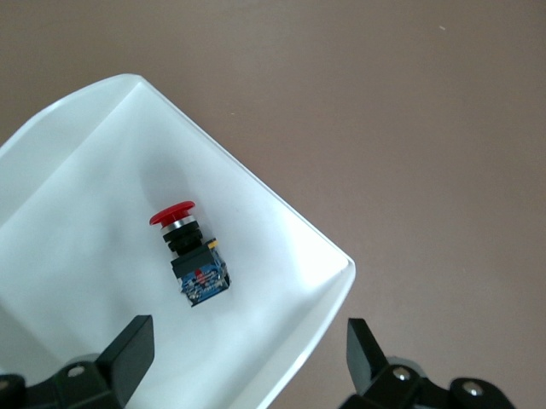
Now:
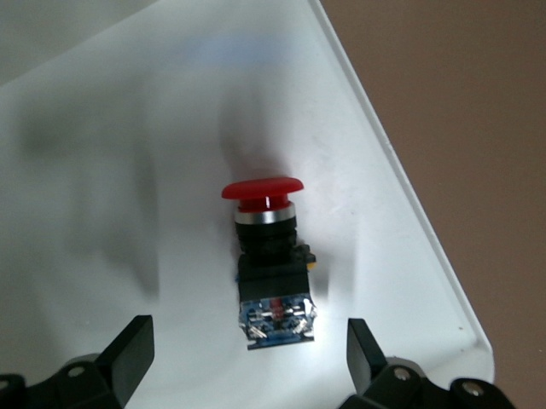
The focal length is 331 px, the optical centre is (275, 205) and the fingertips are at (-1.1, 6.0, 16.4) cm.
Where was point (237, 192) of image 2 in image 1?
[157, 218]
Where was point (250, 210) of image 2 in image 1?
[166, 225]
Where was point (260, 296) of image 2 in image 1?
[188, 271]
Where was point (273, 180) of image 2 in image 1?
[175, 205]
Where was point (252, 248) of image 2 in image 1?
[174, 245]
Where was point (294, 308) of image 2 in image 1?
[210, 272]
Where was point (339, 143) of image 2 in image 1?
[214, 173]
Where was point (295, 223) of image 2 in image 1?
[197, 224]
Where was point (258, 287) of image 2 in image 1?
[185, 266]
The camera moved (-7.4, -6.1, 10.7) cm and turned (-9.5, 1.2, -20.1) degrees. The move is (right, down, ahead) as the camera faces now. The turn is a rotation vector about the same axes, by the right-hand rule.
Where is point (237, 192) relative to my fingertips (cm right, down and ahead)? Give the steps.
Same point in image 1: (157, 218)
Lens distortion: small
Without the rotation = (157, 218) rotated by (9.5, -1.2, 20.1) degrees = (160, 120)
Parallax in x = 160 - 237 = -77 px
Pixels from centre = 160 - 275 = -115 px
Depth = (focal length × move right - pixels from centre × move ahead) / parallax = (331 × (-7.4) - (-115) × 10.7) / (-77) = (-2449.4 - (-1230.5)) / (-77) = -1218.9 / (-77) = 15.8 cm
Right of the camera = (x - centre x) × depth / focal length = (237 - 275) × 15.8 / 331 = -1.8 cm
Down from the camera = (y - centre y) × depth / focal length = (192 - 205) × 15.8 / 331 = -0.6 cm
From the fingertips = (right, down, depth) - fingertips = (-1.8, -0.6, 15.8) - (-1.1, 6.0, 16.4) = (-0.7, -6.6, -0.6) cm
Between the fingers? no
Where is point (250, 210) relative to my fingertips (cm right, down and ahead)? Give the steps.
Same point in image 1: (166, 225)
Lens distortion: small
Without the rotation = (166, 225) rotated by (9.5, -1.2, 20.1) degrees = (166, 130)
Parallax in x = 166 - 250 = -84 px
Pixels from centre = 166 - 275 = -109 px
Depth = (focal length × move right - pixels from centre × move ahead) / parallax = (331 × (-7.4) - (-109) × 10.7) / (-84) = (-2449.4 - (-1166.3)) / (-84) = -1283.1 / (-84) = 15.3 cm
Right of the camera = (x - centre x) × depth / focal length = (250 - 275) × 15.3 / 331 = -1.2 cm
Down from the camera = (y - centre y) × depth / focal length = (210 - 205) × 15.3 / 331 = 0.2 cm
From the fingertips = (right, down, depth) - fingertips = (-1.2, 0.2, 15.3) - (-1.1, 6.0, 16.4) = (-0.1, -5.8, -1.1) cm
Between the fingers? no
